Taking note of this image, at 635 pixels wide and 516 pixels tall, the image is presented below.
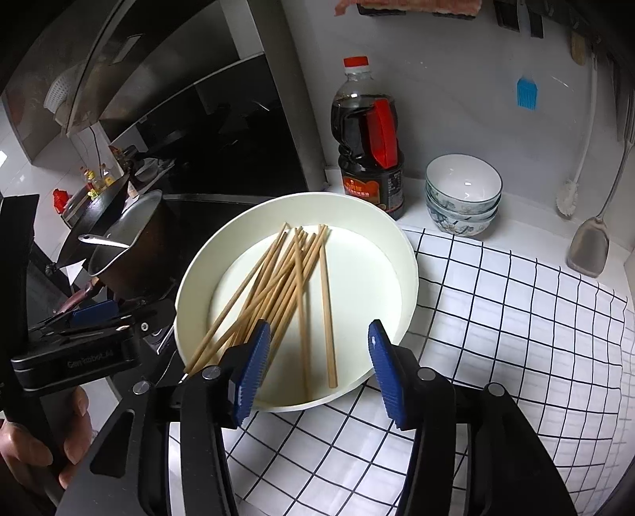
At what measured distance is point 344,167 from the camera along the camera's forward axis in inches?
13.16

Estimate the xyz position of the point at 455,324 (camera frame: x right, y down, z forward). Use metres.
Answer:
(0.166, 0.065, 0.259)

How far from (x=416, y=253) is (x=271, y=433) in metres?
0.299

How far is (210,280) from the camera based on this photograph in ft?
1.108

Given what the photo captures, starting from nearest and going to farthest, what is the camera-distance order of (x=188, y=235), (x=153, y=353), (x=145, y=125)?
(x=153, y=353) < (x=188, y=235) < (x=145, y=125)

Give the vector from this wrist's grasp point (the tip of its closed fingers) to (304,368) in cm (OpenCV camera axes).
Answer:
(-1.6, 6.9, 12.0)

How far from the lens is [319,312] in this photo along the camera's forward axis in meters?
0.290

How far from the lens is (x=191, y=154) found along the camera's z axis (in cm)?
48.7

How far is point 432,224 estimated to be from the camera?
0.360m

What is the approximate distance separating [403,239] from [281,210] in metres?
0.193

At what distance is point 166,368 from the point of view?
304mm

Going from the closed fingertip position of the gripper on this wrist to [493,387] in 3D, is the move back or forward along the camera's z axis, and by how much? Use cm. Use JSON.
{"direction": "back", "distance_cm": 6.6}

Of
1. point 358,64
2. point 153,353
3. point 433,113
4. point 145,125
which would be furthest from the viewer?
point 145,125

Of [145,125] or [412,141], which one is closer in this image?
[412,141]

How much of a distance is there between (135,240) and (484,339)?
47.1cm

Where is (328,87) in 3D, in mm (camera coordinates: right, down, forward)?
(16, -308, 326)

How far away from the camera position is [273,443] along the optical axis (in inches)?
8.60

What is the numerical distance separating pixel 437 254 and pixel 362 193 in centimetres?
14.0

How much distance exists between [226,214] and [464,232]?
478mm

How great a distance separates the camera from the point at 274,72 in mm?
264

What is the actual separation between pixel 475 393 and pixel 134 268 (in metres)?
0.393

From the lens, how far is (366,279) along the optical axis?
11.88 inches

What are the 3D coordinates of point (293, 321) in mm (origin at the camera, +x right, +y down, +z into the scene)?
(-31, 60, 288)

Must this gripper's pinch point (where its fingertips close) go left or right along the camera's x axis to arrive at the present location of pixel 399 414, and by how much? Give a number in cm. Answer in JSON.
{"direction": "right", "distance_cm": 2.5}

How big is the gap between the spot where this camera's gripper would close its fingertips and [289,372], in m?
0.146

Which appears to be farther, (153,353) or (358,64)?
(153,353)

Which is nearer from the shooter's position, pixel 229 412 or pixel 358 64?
pixel 229 412
